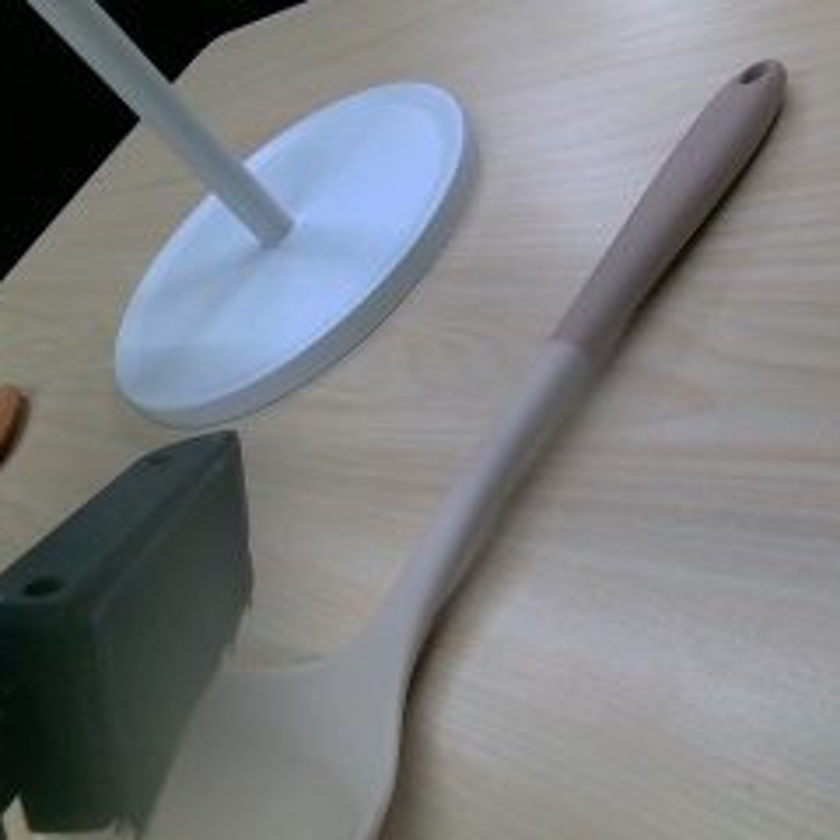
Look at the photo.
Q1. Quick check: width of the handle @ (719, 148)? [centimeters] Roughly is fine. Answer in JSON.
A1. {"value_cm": 2}

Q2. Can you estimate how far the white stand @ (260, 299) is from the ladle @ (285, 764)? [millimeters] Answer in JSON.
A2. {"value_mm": 204}

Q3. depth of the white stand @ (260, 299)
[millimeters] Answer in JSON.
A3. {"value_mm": 336}

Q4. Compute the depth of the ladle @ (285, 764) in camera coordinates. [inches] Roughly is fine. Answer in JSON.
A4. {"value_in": 8}

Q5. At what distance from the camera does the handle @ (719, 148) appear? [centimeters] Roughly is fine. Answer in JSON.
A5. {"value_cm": 23}

